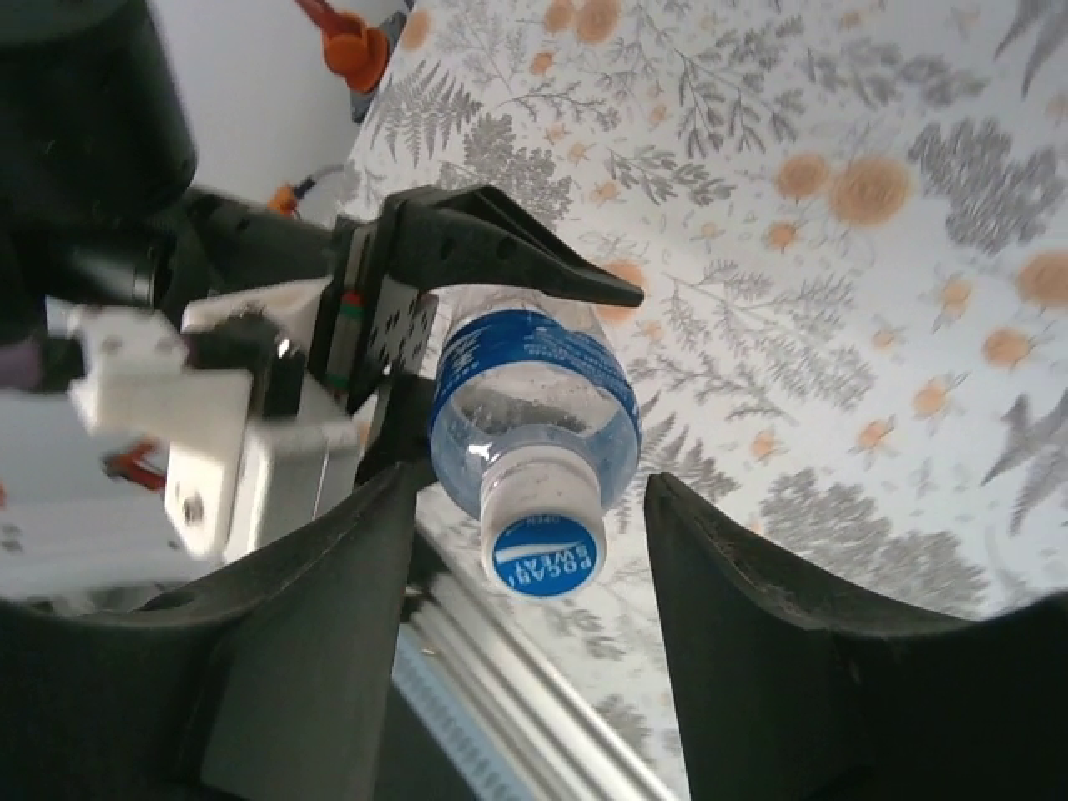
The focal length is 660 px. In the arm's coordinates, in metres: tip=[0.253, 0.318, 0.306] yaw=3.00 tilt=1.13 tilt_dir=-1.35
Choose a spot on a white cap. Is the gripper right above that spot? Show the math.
White cap: at (546, 541)
Spot straight below the gripper: (529, 482)
Offset right in the image ≈ 0.006 m
Offset up in the image ≈ -0.013 m
Image right, in the arm's axes = (cos(yaw), sin(yaw)) = (cos(3.00), sin(3.00)) = (-0.990, 0.141)
Image up, in the arm's axes = (-sin(yaw), cos(yaw)) = (-0.141, -0.990)
Move = offset right × image right + offset up × image up = 0.006 × (-0.990, 0.141) + (-0.013) × (-0.141, -0.990) = (-0.004, 0.014) m
Target = tip + move = (0.253, 0.318) + (-0.004, 0.014) = (0.249, 0.332) m
Distance to move = √((-0.004)² + 0.014²) = 0.015 m
Lined up (within 0.02 m)? 0.015 < 0.02, so yes
